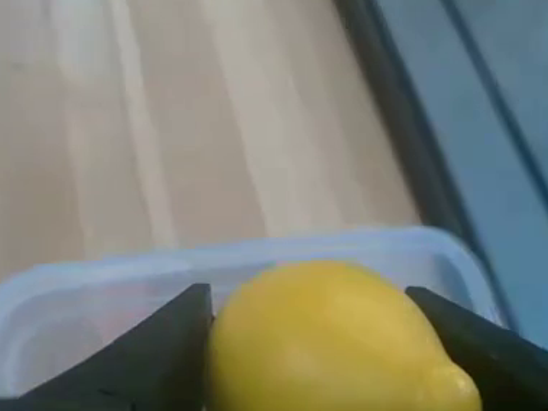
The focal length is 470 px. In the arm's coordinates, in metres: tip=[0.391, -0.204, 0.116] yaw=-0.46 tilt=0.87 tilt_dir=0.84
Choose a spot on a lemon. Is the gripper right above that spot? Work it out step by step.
Lemon: at (343, 400)
Going straight down, the gripper lands at: (310, 322)
Error right in the image ≈ -0.006 m, after correcting for the viewing angle (in raw pixels, the point is right of the landing spot)
Error up in the image ≈ -0.021 m
Image right, in the arm's axes = (cos(yaw), sin(yaw)) = (cos(-0.46), sin(-0.46)) = (0.896, -0.444)
Image up, in the arm's axes = (-sin(yaw), cos(yaw)) = (0.444, 0.896)
Move = error right · image right + error up · image up = -0.006 · (0.896, -0.444) + (-0.021) · (0.444, 0.896) = (-0.015, -0.016) m
Target = tip + move = (0.391, -0.204) + (-0.015, -0.016) = (0.376, -0.220) m
Length of the move = √((-0.015)² + (-0.016)²) = 0.022 m
Lined up (within 0.02 m)? 0.022 ≥ 0.02, so no
